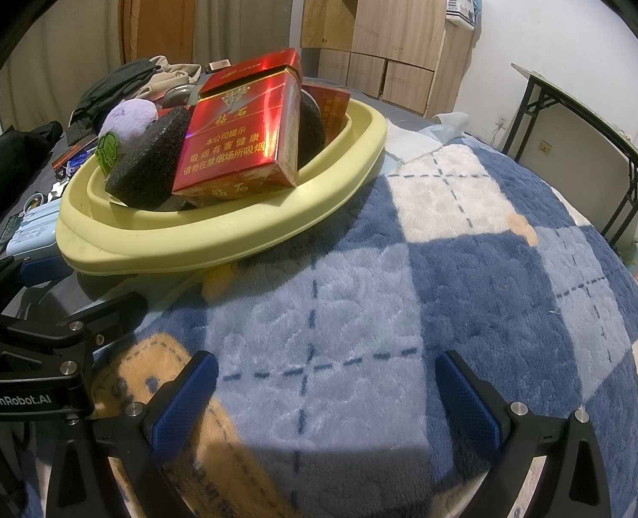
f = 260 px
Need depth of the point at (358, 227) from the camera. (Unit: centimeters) 20.1 centimeters, roughly.
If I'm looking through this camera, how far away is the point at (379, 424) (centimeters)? 11.1 centimeters, roughly.
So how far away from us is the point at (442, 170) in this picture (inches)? Roughly 10.1 inches.
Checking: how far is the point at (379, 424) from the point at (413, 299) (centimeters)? Roughly 8.0 centimeters in a straight line.
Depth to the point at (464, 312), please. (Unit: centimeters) Estimated at 15.1 centimeters.
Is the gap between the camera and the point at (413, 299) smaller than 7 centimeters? No
